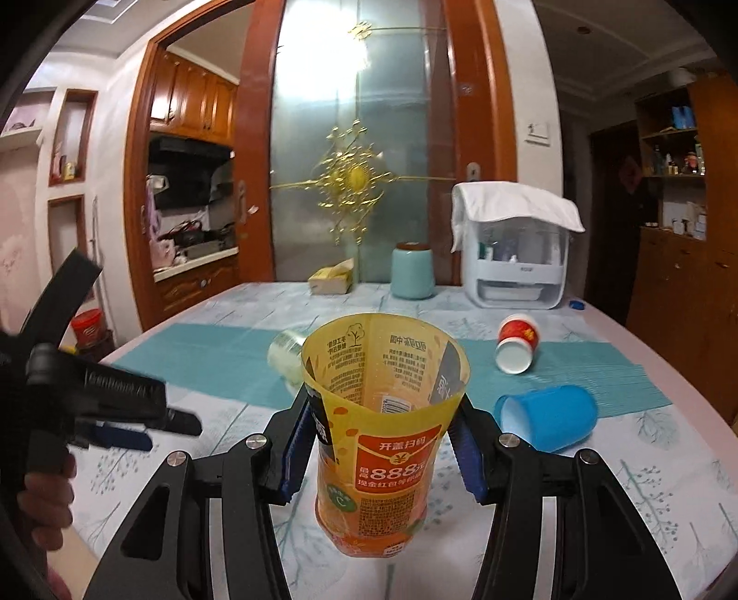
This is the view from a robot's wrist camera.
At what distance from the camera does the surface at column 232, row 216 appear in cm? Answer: 277 centimetres
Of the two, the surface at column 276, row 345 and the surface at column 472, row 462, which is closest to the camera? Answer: The surface at column 472, row 462
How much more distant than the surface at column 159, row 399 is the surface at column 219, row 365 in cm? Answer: 37 centimetres
